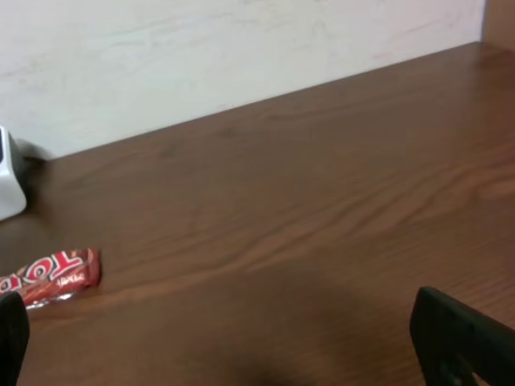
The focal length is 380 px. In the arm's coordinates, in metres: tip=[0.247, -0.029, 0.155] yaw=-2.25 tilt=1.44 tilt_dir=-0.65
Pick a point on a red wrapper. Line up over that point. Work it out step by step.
Red wrapper: at (62, 272)
Going straight down, the gripper lands: below the image
Error right in the image ≈ -0.172 m
Error up in the image ≈ 0.183 m
Image right, in the arm's axes = (cos(yaw), sin(yaw)) = (cos(-2.25), sin(-2.25)) = (-0.628, -0.778)
Image up, in the arm's axes = (-sin(yaw), cos(yaw)) = (0.778, -0.628)
Move = error right × image right + error up × image up = -0.172 × (-0.628, -0.778) + 0.183 × (0.778, -0.628) = (0.250, 0.019) m
New position = tip + move = (0.247, -0.029) + (0.250, 0.019) = (0.497, -0.010) m
Distance to move = √(0.250² + 0.019²) = 0.251 m
Lined up already (within 0.02 m)? 0.251 ≥ 0.02, so no
